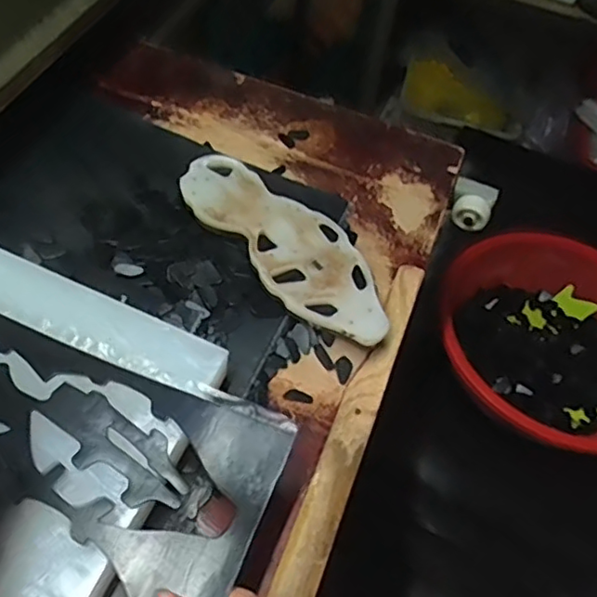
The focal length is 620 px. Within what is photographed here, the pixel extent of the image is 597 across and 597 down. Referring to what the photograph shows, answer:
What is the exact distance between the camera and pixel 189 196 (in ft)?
2.110

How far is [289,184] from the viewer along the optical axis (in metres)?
0.698

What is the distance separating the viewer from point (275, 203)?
0.644m

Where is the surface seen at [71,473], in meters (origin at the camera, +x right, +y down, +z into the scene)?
(-0.167, 0.128, 0.440)

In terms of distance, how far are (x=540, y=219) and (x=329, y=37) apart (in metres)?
0.735

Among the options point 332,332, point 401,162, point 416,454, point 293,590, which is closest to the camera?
point 293,590

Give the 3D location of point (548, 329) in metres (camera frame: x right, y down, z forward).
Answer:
(0.438, 0.054, 1.125)

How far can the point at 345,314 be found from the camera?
22.73 inches

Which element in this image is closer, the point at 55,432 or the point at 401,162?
the point at 55,432

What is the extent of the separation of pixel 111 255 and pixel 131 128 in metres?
0.186

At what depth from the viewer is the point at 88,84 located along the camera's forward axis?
0.737 m

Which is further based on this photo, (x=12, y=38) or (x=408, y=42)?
(x=408, y=42)

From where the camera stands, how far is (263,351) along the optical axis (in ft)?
1.892

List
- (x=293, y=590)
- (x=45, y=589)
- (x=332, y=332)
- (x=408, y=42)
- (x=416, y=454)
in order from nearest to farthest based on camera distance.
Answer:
(x=45, y=589) < (x=293, y=590) < (x=332, y=332) < (x=416, y=454) < (x=408, y=42)

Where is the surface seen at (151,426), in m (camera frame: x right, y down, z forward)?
(-0.115, 0.100, 0.475)

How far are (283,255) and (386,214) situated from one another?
0.159m

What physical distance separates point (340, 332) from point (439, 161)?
1.005 ft

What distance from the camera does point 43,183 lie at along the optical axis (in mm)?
638

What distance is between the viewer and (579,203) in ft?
4.454

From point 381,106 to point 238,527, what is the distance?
160.7 cm

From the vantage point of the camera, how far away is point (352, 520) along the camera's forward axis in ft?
3.922

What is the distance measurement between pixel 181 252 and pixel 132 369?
16.4 cm

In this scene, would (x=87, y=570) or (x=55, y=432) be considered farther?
(x=55, y=432)
